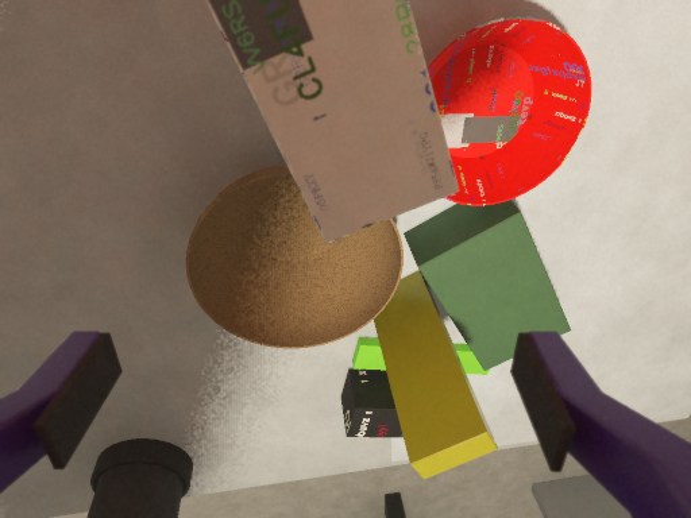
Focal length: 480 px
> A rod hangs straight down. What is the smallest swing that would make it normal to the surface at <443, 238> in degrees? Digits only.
90
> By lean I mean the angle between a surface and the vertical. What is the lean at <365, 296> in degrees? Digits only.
23
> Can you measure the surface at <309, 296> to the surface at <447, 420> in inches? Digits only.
5.2
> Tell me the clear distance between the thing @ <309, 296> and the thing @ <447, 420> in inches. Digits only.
0.8
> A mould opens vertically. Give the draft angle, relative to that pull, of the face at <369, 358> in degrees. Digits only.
90
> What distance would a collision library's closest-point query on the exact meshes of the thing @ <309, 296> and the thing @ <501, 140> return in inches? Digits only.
1.0
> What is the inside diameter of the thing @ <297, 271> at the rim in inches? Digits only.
5.0
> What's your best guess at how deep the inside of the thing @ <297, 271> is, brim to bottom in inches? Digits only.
2.1
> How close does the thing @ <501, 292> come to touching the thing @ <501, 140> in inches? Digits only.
0.3
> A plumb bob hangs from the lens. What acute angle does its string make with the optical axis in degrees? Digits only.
35
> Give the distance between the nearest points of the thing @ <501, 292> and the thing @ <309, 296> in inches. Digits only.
0.6
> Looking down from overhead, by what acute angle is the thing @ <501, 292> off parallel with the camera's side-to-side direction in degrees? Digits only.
59
